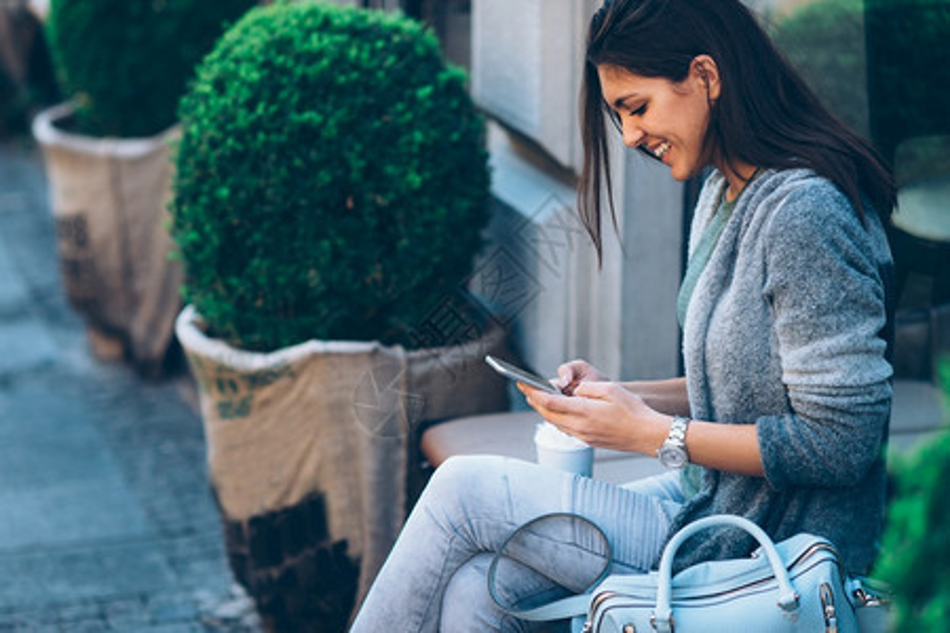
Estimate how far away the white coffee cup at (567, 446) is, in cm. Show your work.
Edges: (533, 441), (594, 458)
Physical size ≈ 13.0 cm
Size in the image = √((594 − 533)² + (458 − 441)²) = 63 px
Focal length ≈ 1360 px
Distance from the camera = focal length × physical size ÷ size in the image = 1360 × 13.0 ÷ 63 = 280.6 cm
